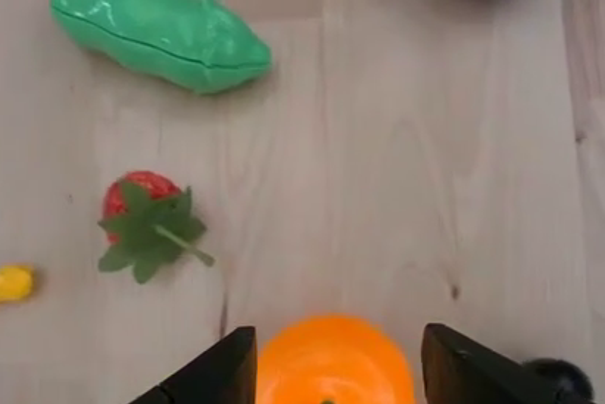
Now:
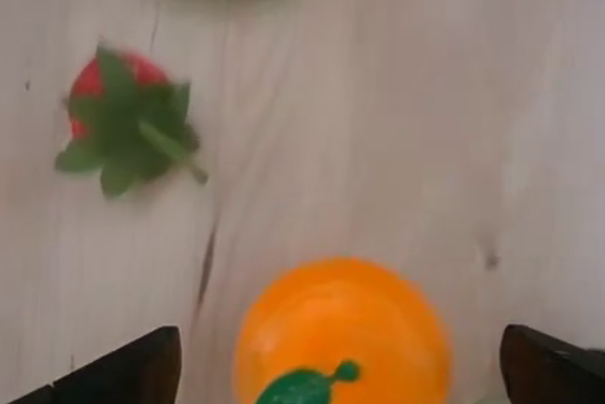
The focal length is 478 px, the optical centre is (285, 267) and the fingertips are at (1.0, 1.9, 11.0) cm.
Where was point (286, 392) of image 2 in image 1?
out of view
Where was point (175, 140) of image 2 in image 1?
[185, 234]
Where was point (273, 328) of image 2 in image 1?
[274, 378]
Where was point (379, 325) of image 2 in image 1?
[349, 370]
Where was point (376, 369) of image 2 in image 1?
out of view
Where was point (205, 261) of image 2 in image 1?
[221, 321]
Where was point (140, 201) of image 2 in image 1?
[164, 279]
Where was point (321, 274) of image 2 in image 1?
[307, 332]
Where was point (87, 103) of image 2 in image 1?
[116, 220]
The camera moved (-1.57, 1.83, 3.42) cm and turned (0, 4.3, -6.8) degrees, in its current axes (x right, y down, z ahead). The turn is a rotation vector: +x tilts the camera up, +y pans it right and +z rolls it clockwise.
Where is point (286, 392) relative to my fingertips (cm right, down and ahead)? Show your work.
Match in image 1: out of view, so can't triangulate
Depth by eye: about 9.9 cm
Right of the camera = (x - centre x) * depth / focal length = (286 - 285) * 9.9 / 478 = 0.0 cm
Down from the camera = (y - centre y) * depth / focal length = (392 - 267) * 9.9 / 478 = 2.6 cm
Offset = (right, down, depth) - fingertips = (0.0, 2.6, 9.9) - (1.0, 1.9, 11.0) = (-1.0, 0.7, -1.1) cm
If I closed now, would that point be between the fingertips? yes
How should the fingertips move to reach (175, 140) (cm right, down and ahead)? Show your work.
Match in image 1: (185, 234)
Lens distortion: small
Without the rotation = (185, 234) rotated by (0, -4.3, 6.8) degrees = (152, 219)
Parallax in y = 219 - 140 = 79 px
Pixels from centre = 219 - 267 = -48 px
Depth = (focal length * move down - pixels from centre * move ahead) / parallax = (478 * 1.83 - (-48) * 3.42) / 79 = (874.74 - (-164.16)) / 79 = 1038.9 / 79 = 13.2 cm
Right of the camera = (x - centre x) * depth / focal length = (175 - 285) * 13.2 / 478 = -3.0 cm
Down from the camera = (y - centre y) * depth / focal length = (140 - 267) * 13.2 / 478 = -3.5 cm
Offset = (right, down, depth) - fingertips = (-3.0, -3.5, 13.2) - (1.0, 1.9, 11.0) = (-4.0, -5.4, 2.2) cm
If I closed now, would that point be between the fingertips? no
